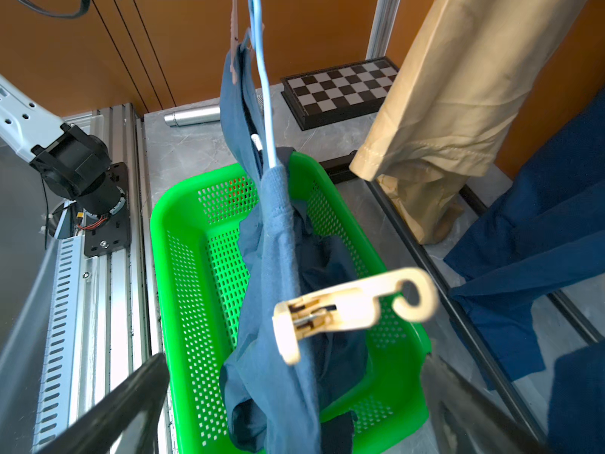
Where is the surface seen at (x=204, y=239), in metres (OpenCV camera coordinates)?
(-0.172, 0.019, 0.438)

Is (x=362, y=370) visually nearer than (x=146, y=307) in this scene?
Yes

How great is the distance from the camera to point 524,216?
0.363 meters

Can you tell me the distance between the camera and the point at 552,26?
0.127 metres

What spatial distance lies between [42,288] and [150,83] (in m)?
0.486

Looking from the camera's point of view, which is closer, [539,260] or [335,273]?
[539,260]

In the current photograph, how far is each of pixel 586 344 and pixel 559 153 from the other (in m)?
0.262

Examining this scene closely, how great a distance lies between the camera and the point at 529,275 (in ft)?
0.736

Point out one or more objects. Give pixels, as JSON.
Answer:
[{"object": "pinkish peg", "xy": [233, 47]}, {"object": "cream hooked plastic clothespin", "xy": [348, 310]}]

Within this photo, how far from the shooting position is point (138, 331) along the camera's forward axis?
37.0 centimetres

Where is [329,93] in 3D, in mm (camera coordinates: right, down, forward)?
(66, -305, 616)

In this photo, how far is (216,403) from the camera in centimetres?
29.3

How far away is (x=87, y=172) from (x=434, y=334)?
565mm

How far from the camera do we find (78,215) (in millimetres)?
450

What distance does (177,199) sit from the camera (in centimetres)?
37.8

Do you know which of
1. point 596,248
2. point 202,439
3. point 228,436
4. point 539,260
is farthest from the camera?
point 228,436

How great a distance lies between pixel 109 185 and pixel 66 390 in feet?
0.951

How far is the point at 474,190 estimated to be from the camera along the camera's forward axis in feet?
1.715
